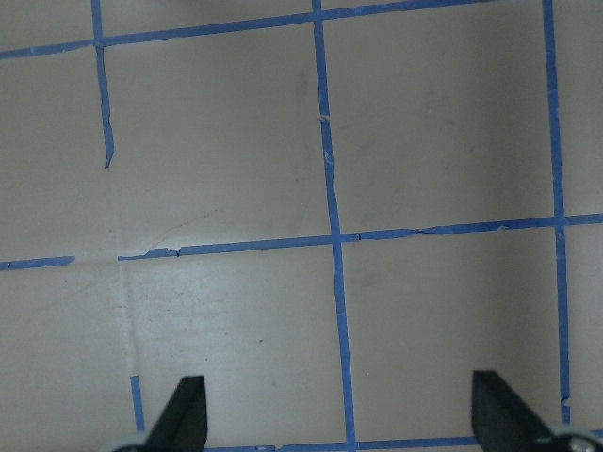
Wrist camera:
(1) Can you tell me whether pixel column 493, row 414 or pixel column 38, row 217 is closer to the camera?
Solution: Pixel column 493, row 414.
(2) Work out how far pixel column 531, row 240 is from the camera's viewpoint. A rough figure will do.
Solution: 47cm.
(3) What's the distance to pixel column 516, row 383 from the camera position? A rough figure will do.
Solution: 48cm.
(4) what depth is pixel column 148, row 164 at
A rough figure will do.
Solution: 49cm.
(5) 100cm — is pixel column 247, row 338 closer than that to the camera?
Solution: Yes.
